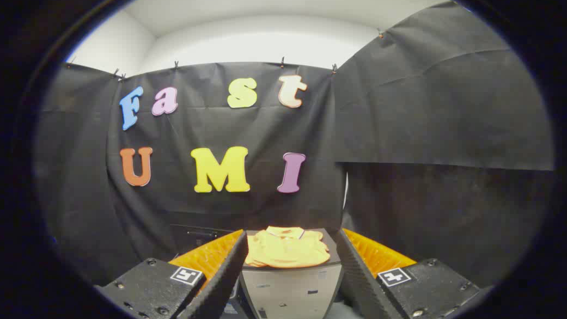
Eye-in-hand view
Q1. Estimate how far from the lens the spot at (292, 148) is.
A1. 112.7cm

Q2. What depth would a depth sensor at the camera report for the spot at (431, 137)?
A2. 43.8cm

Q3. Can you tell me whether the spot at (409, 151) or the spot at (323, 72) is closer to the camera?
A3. the spot at (409, 151)

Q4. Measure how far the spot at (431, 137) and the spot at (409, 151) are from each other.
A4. 12.1cm

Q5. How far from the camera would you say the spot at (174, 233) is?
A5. 72.2cm

